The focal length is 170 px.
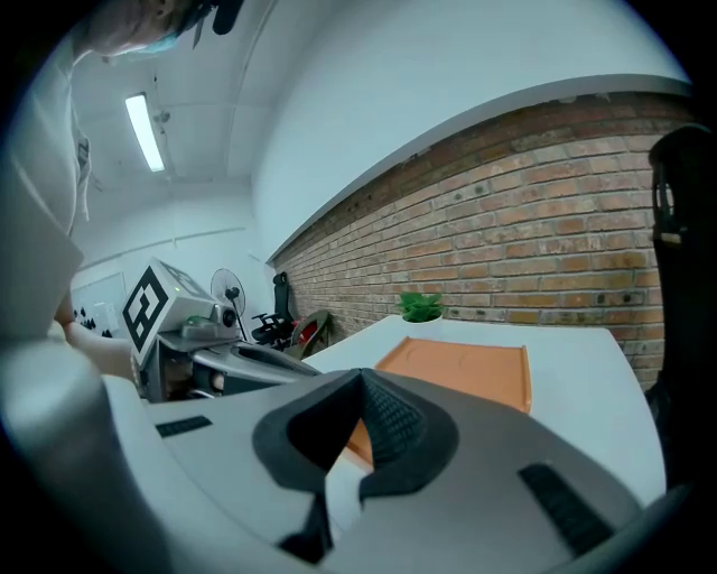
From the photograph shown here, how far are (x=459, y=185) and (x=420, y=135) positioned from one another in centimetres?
24.1

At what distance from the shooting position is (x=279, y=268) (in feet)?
8.721

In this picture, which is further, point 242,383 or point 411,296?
point 411,296

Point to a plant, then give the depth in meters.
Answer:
[421,305], 0.406 meters

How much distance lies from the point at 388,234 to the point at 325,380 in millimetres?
872

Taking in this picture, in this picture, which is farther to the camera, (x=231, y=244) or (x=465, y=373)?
(x=231, y=244)

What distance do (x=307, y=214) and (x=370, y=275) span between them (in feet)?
2.235

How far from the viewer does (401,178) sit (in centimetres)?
72.5

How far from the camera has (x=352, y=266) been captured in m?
1.171

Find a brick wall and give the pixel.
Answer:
[539, 242]

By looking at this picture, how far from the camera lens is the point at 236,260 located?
2677mm

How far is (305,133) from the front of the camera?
1005 millimetres

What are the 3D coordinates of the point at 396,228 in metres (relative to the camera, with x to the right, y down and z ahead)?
(0.183, -0.297, 0.827)

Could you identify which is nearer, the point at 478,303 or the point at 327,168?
the point at 478,303

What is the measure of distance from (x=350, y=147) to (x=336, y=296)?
107.1 centimetres

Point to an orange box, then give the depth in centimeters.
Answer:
(472, 364), 23.8 centimeters

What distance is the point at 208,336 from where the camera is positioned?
0.381 ft

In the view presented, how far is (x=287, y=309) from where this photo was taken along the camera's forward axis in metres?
2.297

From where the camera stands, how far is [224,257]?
8.383 ft

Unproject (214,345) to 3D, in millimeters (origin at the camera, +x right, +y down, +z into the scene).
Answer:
(-126, 51, 116)
